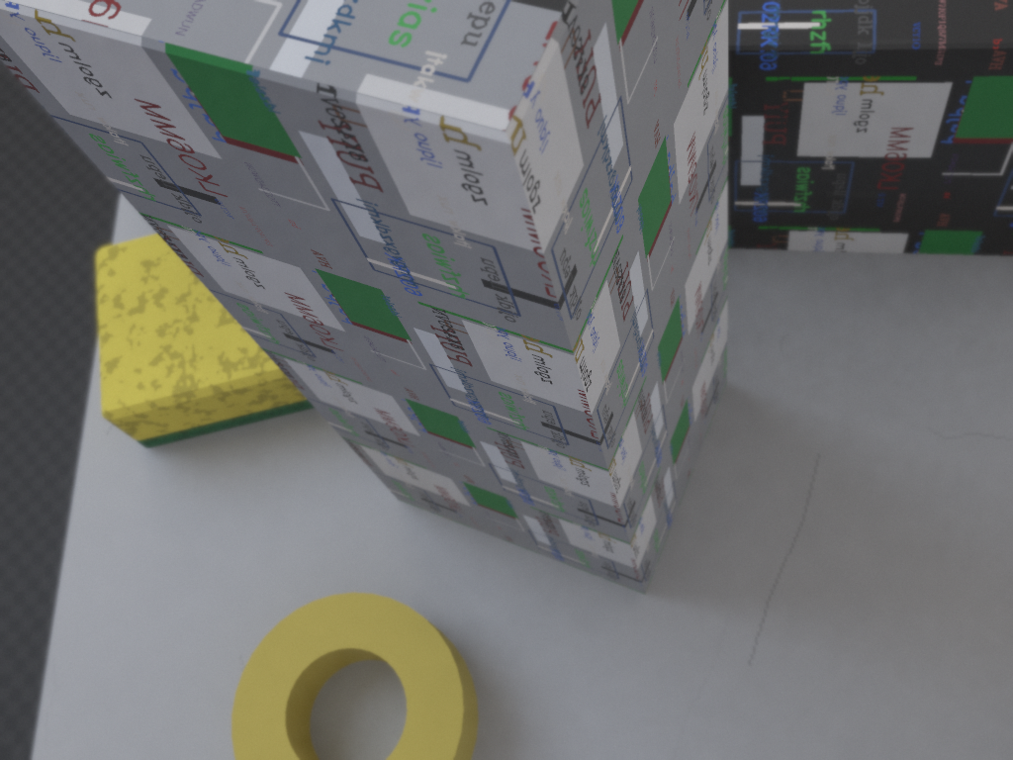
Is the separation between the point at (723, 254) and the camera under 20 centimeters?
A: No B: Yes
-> A
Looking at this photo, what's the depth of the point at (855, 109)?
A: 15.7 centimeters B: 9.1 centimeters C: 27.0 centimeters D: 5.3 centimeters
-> C
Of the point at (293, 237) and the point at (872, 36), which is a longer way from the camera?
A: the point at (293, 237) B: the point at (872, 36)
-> B
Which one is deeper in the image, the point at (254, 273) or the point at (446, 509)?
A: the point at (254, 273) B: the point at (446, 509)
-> B
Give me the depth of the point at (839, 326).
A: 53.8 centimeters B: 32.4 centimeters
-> B
